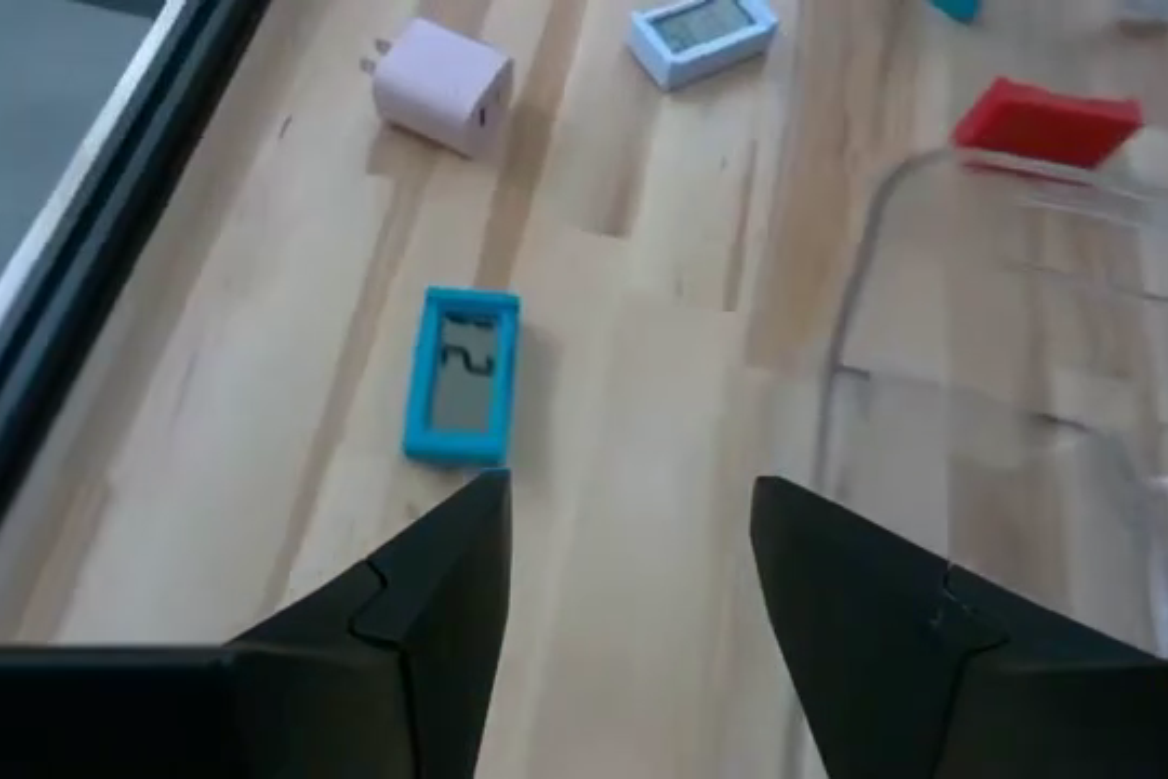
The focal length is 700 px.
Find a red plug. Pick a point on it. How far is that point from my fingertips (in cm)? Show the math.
Where the fingertips would meet: at (636, 517), depth ≈ 11.0 cm
Red plug: at (1030, 122), depth ≈ 30.7 cm
Ahead = object depth - fingertip depth = 30.7 - 11.0 = 19.7 cm
Right of the fingertips ≈ 19.4 cm
Down from the fingertips ≈ -14.0 cm
Distance = √(ahead² + right² + down²) = √(19.7² + 19.4² + (-14.0)²) = 31.0 cm
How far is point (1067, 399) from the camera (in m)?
0.285
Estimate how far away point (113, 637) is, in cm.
22.5
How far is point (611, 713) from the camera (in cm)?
23.0
